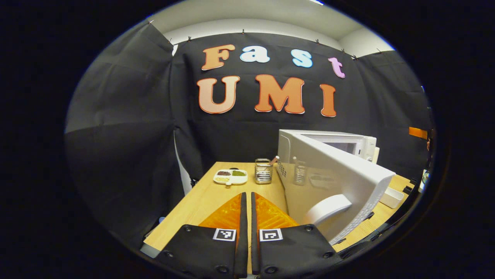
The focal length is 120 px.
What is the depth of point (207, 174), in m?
0.588
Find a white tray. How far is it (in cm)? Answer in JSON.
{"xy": [236, 180], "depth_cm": 52.1}
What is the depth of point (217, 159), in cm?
93.7
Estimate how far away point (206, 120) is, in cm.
85.5
